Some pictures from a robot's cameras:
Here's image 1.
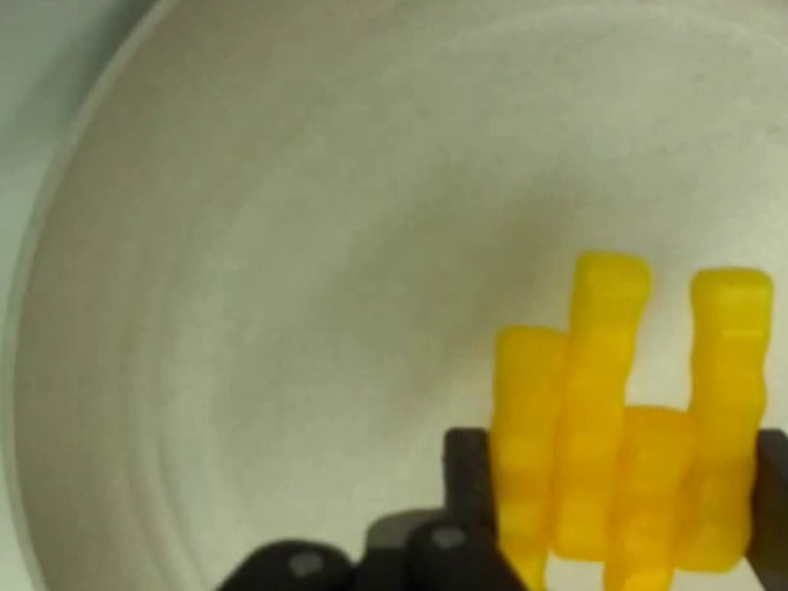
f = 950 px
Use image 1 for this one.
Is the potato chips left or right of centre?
right

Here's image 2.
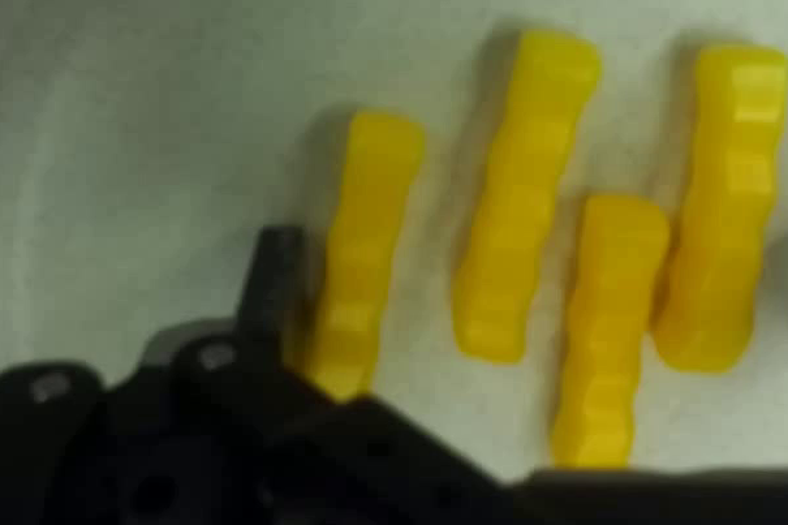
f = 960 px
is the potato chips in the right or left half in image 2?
right

